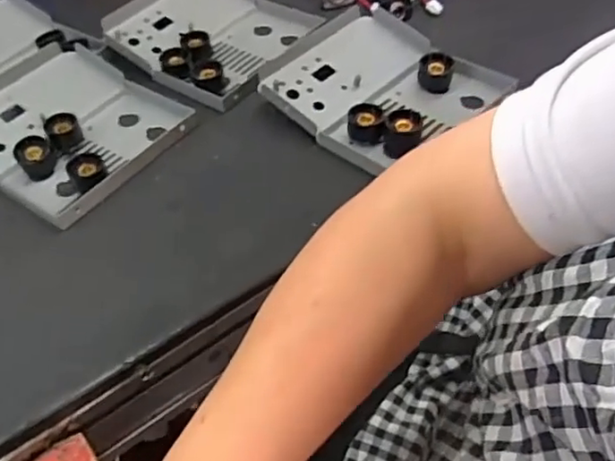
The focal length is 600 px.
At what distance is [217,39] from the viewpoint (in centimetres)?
62.2

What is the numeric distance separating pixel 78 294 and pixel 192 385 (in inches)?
4.23

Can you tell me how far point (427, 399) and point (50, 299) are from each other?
305 millimetres

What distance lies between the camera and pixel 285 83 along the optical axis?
53.8cm

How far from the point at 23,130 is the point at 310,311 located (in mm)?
377

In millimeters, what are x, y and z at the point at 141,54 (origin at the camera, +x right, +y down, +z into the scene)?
(-167, -176, 613)

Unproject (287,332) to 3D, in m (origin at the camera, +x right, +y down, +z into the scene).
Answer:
(-0.009, 0.047, 0.274)

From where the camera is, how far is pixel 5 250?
0.446 metres

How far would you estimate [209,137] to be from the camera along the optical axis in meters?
0.521

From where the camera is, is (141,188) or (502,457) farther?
(141,188)

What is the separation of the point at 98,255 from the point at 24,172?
118mm

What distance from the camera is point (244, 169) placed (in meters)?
0.499

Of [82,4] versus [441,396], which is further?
[82,4]

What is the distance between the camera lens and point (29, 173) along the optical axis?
49.5cm

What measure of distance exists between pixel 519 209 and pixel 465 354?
0.258m

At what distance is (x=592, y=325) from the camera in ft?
0.664

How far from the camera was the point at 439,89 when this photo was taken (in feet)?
1.815

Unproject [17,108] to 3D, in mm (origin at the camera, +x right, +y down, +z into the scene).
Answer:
(-261, -109, 539)

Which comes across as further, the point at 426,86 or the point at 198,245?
the point at 426,86

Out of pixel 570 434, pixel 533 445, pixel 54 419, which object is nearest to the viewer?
pixel 570 434

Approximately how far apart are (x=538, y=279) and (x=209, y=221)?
259 millimetres

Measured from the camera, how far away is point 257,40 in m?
0.632

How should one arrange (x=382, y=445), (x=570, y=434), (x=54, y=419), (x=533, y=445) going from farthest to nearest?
(x=382, y=445)
(x=54, y=419)
(x=533, y=445)
(x=570, y=434)
